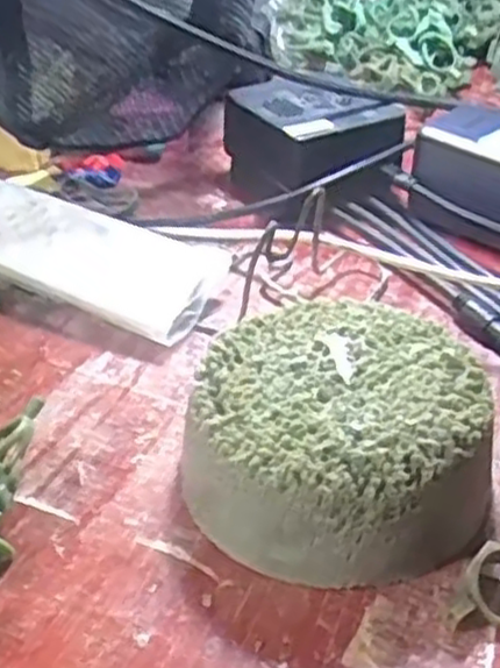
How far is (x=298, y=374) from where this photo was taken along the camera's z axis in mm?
282

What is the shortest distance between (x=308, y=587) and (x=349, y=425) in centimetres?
5.5

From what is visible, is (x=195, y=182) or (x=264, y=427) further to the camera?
(x=195, y=182)

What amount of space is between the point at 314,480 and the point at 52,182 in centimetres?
29.5

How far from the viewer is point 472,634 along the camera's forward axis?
0.247m

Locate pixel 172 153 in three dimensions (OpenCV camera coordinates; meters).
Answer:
(-0.047, -0.110, 0.528)

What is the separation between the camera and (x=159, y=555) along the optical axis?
27.5 cm

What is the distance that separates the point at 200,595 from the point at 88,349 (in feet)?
0.467

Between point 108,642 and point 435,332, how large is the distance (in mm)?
155

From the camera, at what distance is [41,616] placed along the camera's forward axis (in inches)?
10.08

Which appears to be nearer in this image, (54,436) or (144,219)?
(54,436)

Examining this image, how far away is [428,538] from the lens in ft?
0.853

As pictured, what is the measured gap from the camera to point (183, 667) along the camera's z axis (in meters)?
0.240

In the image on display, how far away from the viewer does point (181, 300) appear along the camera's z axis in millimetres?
373

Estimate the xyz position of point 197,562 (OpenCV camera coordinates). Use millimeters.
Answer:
(-18, 77, 274)

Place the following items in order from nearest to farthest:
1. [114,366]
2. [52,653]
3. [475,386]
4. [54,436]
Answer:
[52,653] → [475,386] → [54,436] → [114,366]

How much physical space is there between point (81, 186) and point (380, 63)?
24.7cm

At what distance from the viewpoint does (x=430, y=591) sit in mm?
263

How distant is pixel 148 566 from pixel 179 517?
0.077 feet

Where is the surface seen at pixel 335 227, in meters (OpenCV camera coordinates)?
(0.046, -0.057, 0.455)

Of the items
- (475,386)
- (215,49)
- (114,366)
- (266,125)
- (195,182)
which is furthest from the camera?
(195,182)

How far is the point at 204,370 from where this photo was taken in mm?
294
